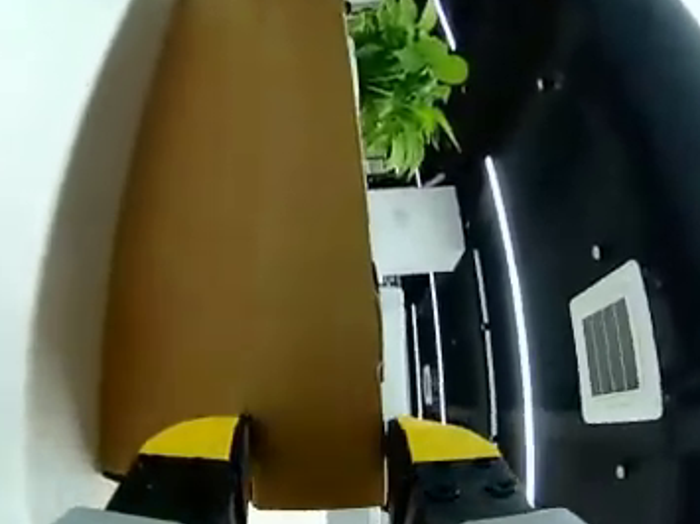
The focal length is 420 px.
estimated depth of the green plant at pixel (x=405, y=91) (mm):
706
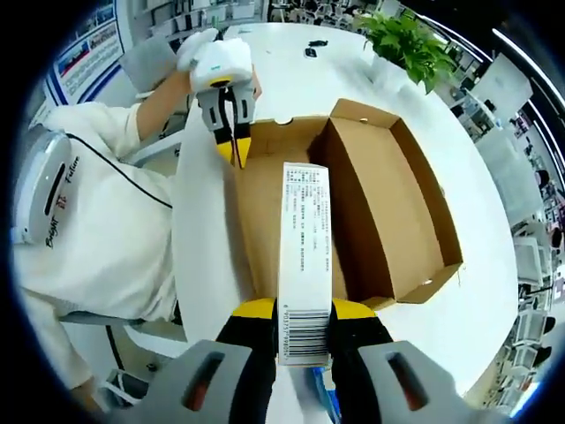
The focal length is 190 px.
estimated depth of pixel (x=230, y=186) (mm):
306
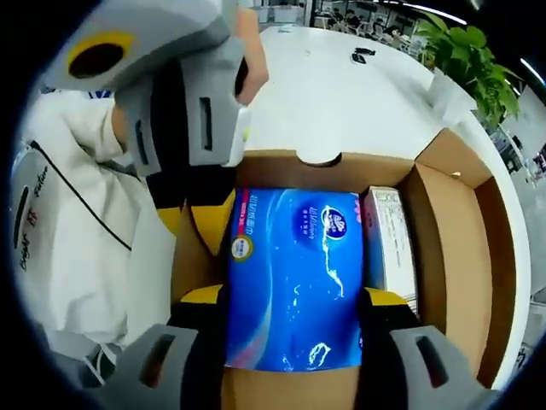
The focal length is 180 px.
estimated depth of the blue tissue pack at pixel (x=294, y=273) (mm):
106
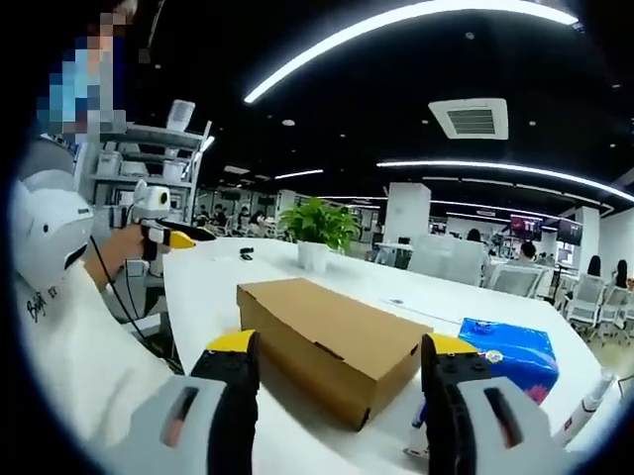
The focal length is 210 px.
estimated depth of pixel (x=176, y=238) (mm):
275
